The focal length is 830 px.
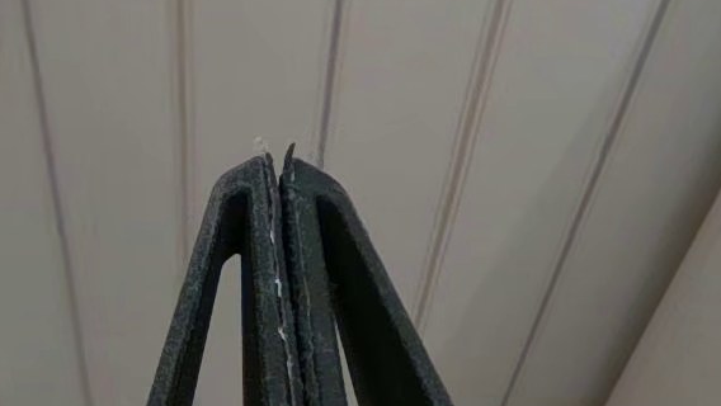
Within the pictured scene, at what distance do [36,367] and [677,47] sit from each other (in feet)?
2.44

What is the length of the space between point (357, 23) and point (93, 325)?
0.46 metres

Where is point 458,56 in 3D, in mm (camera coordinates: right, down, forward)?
(77, -120, 713)

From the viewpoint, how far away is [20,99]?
0.68 m

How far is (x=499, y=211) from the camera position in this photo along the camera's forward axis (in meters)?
0.83

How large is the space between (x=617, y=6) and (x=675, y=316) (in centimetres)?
31.7

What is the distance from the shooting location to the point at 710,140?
80.3cm

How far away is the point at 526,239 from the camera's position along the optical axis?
0.86 metres

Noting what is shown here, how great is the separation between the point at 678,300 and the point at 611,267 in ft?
0.24

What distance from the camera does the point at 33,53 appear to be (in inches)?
25.75

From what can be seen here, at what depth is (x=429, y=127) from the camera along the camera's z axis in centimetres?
75.8

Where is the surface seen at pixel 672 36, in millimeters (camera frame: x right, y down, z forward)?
(246, -134, 728)

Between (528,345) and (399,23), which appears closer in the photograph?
(399,23)

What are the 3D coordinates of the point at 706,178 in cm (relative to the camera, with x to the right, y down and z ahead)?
(31.2, -2.1, 83.5)

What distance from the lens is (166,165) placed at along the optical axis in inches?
29.56

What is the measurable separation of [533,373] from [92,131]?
0.59 metres

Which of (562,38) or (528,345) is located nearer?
(562,38)

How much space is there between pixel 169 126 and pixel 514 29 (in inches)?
11.82

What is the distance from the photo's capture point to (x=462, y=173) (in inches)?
31.35

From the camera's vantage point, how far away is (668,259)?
90.1 cm
